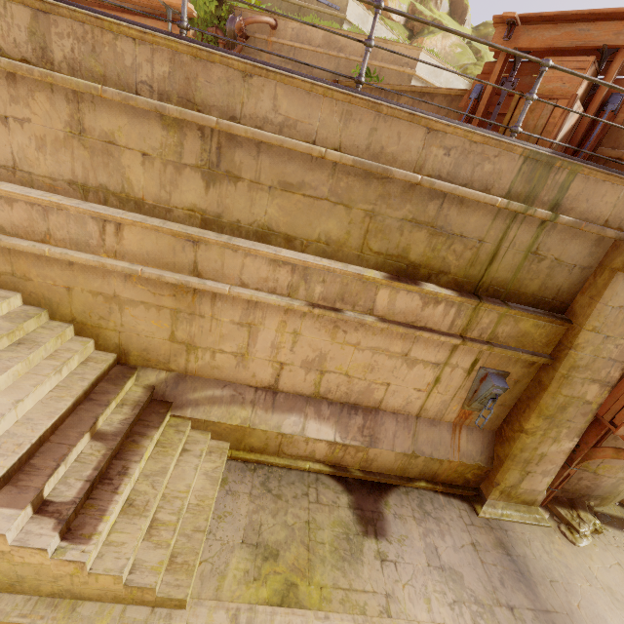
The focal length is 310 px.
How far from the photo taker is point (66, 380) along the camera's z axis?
4512 millimetres

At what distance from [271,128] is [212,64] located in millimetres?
927

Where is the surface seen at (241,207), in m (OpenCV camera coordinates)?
(-1.00, -1.48, 4.41)

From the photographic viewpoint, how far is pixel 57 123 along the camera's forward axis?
3932 millimetres

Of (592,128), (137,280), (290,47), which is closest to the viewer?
(137,280)

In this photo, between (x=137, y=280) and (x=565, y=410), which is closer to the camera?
(x=137, y=280)

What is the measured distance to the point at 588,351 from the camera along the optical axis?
495cm

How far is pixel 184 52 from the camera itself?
362 centimetres

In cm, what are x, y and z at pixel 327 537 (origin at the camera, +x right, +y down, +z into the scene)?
(24, 353, 488)

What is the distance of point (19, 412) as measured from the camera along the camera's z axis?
3.83 meters

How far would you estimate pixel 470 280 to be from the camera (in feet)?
16.2

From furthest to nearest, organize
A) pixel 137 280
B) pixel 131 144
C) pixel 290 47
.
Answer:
pixel 290 47
pixel 137 280
pixel 131 144

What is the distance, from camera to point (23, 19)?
11.5ft

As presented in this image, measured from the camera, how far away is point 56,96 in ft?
12.5

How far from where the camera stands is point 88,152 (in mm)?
4082

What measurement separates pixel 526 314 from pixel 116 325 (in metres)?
6.55

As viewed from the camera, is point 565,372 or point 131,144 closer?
point 131,144

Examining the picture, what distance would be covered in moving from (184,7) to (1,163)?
3106 mm

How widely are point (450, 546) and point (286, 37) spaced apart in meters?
12.9

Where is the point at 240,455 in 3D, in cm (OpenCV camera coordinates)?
(-129, 260, 564)

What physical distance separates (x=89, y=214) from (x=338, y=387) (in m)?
4.62

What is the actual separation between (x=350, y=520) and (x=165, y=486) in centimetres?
301

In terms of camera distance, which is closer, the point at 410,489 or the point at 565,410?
the point at 565,410
